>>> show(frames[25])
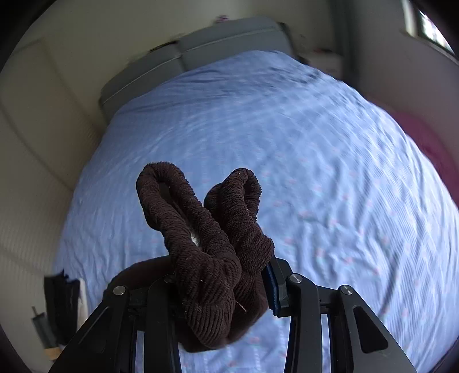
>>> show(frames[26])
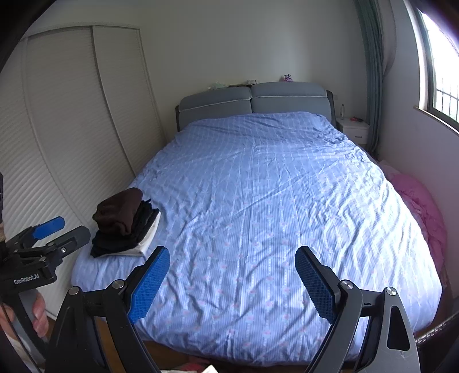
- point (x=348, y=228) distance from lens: 22.4 inches.
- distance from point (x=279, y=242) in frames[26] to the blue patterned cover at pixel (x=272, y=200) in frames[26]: 8.7 inches.
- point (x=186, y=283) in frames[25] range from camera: 2.6 inches.
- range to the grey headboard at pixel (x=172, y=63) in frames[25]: 45.1 inches.
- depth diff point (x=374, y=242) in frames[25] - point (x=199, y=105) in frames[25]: -20.4 inches.
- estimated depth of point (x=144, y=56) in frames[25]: 44.1 inches.
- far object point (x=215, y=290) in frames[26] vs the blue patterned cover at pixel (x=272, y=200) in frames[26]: The blue patterned cover at pixel (x=272, y=200) in frames[26].
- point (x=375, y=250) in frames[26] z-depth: 18.1 inches.
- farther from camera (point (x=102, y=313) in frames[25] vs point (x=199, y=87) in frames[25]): Point (x=199, y=87) in frames[25].
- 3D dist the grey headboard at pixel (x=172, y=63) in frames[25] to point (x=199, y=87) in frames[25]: 24.2 inches.
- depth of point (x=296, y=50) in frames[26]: 60.2 inches.
